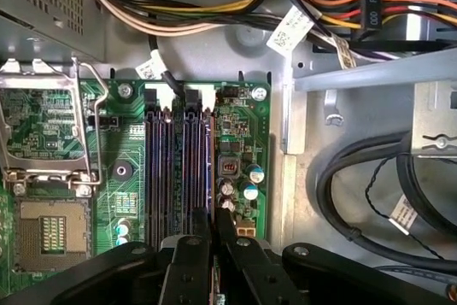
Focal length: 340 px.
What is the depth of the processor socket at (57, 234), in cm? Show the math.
Physical span ≈ 4.2 cm
Edge pixels: (14, 234), (90, 234)
Apparent span = 90 − 14 = 76 px
Depth = focal length × physical span / apparent span = 340 × 4.2 / 76 = 18.8 cm
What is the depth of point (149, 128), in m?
0.175
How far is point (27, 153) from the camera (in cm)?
18.1
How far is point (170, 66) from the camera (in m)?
0.190
